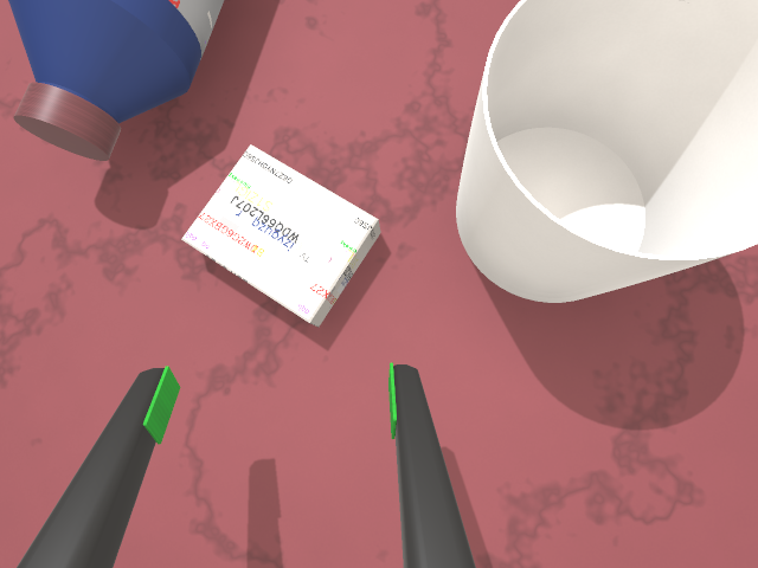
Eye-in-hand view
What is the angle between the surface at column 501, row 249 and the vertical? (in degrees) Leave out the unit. 2
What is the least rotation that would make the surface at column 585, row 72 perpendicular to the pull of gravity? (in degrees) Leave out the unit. 88
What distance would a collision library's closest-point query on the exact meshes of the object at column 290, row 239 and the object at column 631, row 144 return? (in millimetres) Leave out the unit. 31
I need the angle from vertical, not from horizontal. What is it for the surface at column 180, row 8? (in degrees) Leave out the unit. 14
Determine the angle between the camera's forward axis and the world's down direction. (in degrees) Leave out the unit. 12
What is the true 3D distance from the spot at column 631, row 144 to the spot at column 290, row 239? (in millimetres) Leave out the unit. 137
